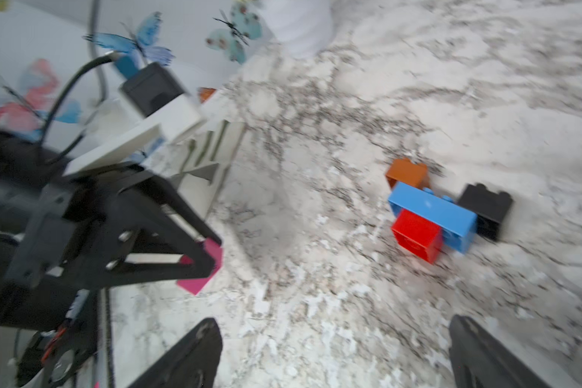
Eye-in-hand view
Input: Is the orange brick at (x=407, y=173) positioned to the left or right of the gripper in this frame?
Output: Right.
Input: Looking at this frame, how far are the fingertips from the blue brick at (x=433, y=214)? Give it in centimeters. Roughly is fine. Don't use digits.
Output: Twelve centimetres.
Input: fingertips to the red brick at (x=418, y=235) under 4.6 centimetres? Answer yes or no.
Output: No.
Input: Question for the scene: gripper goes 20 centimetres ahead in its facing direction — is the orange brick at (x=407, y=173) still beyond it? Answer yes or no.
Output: No.
